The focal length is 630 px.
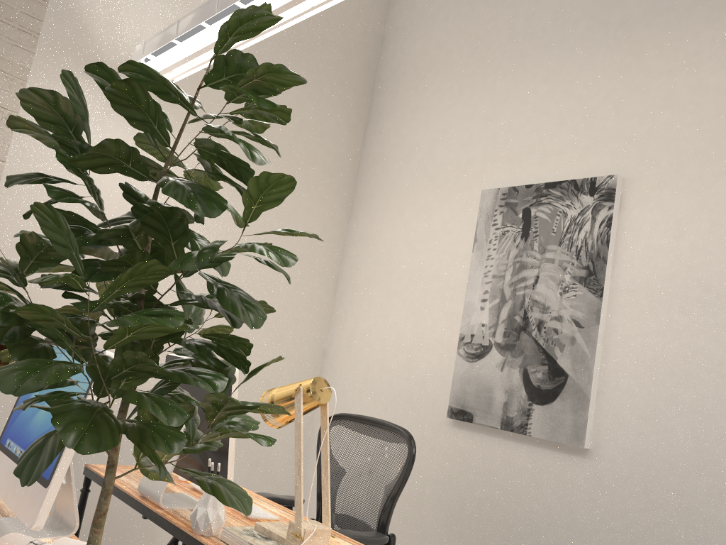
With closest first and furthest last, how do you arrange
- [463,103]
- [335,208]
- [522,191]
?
[522,191] < [463,103] < [335,208]

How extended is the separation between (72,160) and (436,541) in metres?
2.76

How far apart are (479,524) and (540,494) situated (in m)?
0.35

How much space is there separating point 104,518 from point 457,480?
2435 mm

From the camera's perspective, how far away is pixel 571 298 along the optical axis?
2.77 metres

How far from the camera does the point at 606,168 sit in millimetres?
2847

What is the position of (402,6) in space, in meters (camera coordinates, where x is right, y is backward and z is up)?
(0.26, -4.21, 1.84)

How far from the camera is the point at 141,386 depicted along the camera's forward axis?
3174 mm

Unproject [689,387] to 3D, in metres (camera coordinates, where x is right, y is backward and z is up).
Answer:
(1.24, -2.39, -0.40)

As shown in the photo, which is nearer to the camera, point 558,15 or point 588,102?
point 588,102

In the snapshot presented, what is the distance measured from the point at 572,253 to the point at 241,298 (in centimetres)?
227

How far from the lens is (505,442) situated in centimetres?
290

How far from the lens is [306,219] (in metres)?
3.87

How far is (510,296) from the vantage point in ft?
9.86

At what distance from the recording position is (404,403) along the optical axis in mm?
3401

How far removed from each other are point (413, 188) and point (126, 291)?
311 cm

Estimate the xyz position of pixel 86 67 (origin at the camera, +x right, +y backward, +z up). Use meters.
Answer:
(-0.37, -0.85, 0.29)

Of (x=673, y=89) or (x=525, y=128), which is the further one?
(x=525, y=128)

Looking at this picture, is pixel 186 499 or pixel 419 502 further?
pixel 419 502

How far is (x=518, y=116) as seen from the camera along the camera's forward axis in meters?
3.28

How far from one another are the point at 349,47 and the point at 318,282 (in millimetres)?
1549

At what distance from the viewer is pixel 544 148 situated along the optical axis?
10.2 ft

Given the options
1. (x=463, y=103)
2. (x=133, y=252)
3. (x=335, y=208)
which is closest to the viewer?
(x=133, y=252)
